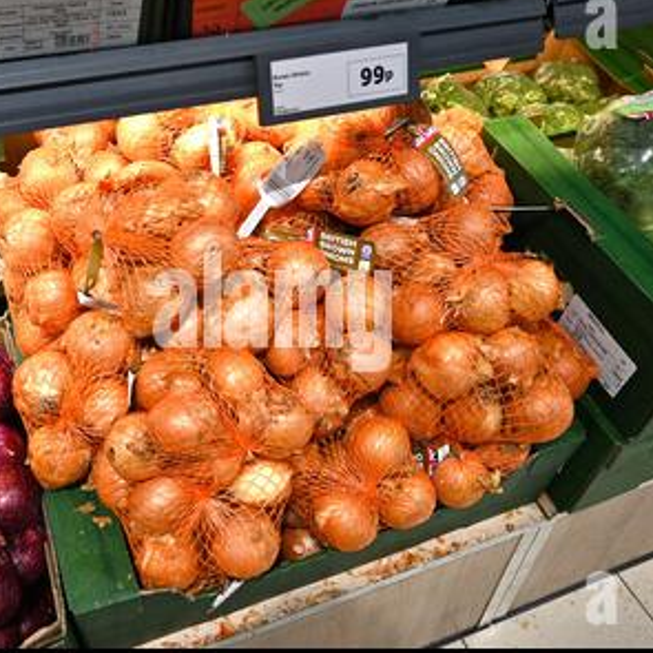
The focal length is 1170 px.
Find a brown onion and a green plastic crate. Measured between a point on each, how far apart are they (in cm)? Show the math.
Brown onion: pixel (450, 366), depth ≈ 110.7 cm
Green plastic crate: pixel (164, 614), depth ≈ 112.3 cm
Offset across the image ≈ 36.1 cm
Depth offset = 112.3 - 110.7 = 1.6 cm
Total distance = √(offset across the image² + depth offset²) = √(36.1² + 1.6²) = 36.1 cm
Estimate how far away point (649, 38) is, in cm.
161.0
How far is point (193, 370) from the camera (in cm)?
108.4
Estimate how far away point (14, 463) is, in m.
1.19
